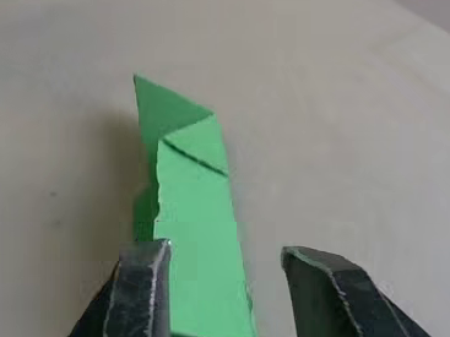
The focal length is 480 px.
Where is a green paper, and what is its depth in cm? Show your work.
Position in the image: (185, 207)
Endpoints: (133, 227), (231, 211)
Size in the image = sqrt((231 - 133)**2 + (227 - 211)**2) = 99 px
Actual size ~ 4.1 cm
Distance = focal length * actual size / size in the image = 480 * 4.1 / 99 = 19.9 cm
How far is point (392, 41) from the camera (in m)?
0.293
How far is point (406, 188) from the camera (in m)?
0.221
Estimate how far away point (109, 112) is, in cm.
25.0
